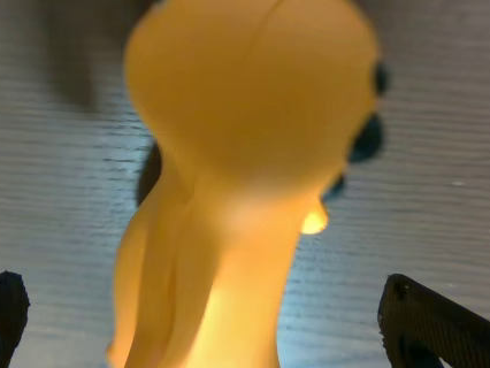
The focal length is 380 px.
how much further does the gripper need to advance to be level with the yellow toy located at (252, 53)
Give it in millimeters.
12 mm
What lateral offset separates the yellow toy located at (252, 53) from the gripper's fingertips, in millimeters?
13 mm right
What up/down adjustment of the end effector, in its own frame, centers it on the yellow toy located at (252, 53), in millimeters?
58 mm up
